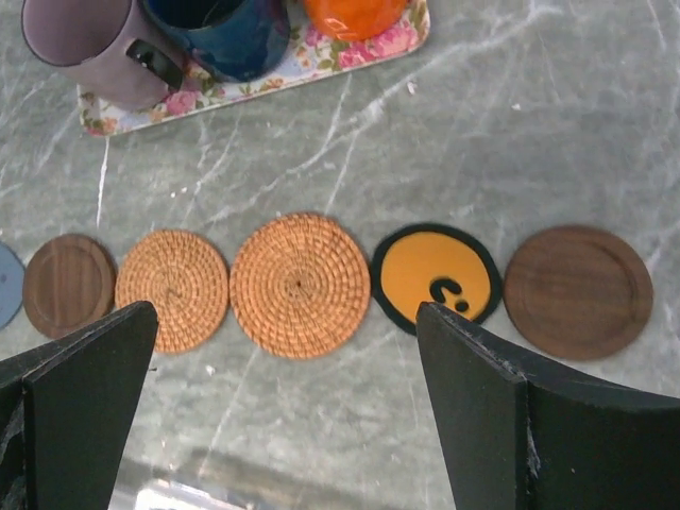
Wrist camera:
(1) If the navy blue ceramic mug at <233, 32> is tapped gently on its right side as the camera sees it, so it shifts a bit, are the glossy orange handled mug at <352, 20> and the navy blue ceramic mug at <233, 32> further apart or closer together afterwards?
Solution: Further apart.
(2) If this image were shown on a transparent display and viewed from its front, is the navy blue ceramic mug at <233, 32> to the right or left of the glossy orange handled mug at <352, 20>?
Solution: Left.
